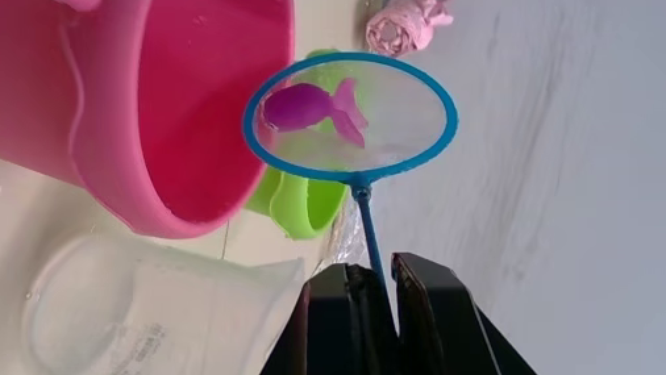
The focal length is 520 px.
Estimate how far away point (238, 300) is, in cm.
24.9
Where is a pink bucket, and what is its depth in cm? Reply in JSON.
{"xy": [104, 67], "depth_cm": 13.2}
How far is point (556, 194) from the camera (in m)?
0.74
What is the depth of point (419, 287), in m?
0.07
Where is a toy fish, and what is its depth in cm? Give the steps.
Position in the image: (300, 105)
Endpoints: (271, 95), (361, 113)
Span in pixels = √((361 − 271)² + (113 − 95)²) = 92 px
Physical span ≈ 3.4 cm
Depth = focal length × physical span / span in pixels = 520 × 3.4 / 92 = 19.2 cm
